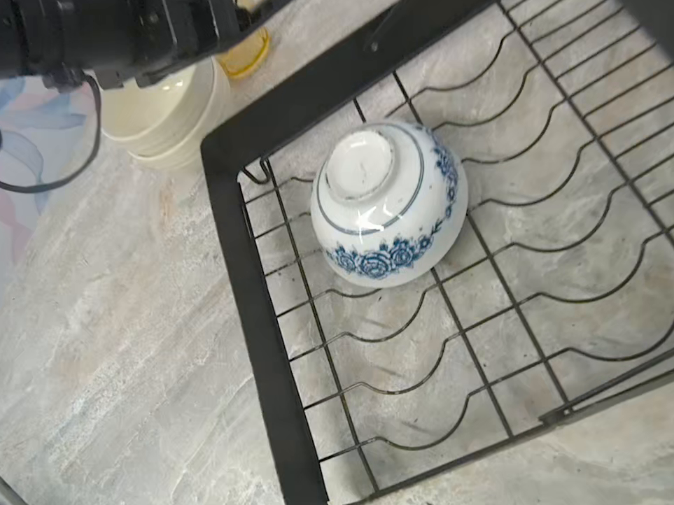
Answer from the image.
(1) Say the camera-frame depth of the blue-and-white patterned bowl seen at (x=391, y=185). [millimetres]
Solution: Close to 292 mm.
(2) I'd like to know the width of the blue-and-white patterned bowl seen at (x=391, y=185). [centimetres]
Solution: About 10 cm.
